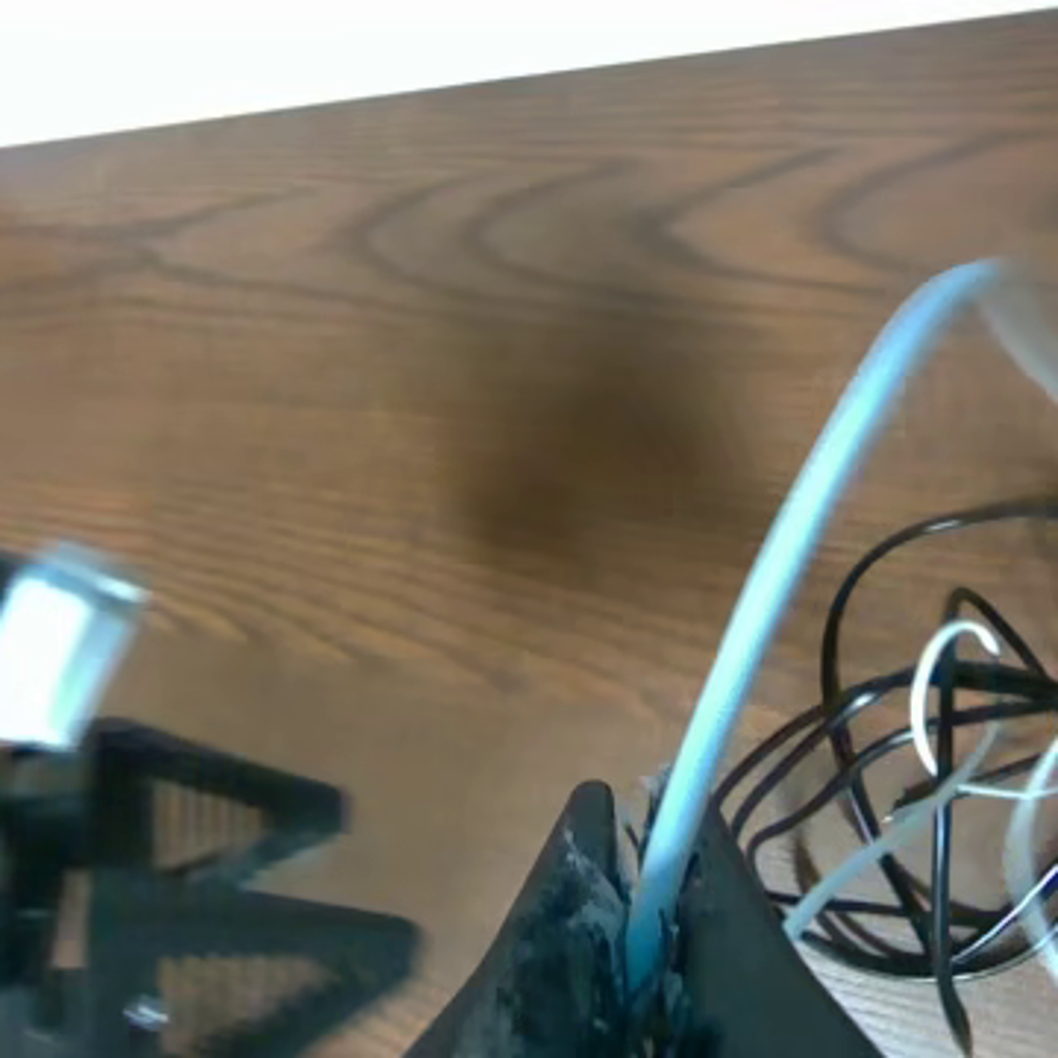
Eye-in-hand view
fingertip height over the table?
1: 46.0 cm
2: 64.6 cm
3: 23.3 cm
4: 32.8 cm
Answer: 4
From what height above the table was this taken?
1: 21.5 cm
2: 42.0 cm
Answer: 2
